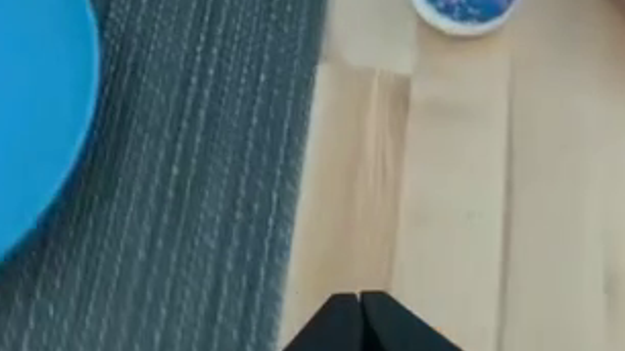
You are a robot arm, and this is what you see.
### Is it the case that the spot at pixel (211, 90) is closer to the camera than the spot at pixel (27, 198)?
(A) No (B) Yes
A

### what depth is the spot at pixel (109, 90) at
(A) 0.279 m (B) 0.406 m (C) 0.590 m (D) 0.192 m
A

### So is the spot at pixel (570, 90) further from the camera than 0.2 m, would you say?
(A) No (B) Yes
B

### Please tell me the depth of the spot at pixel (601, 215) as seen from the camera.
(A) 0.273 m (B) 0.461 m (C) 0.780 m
A

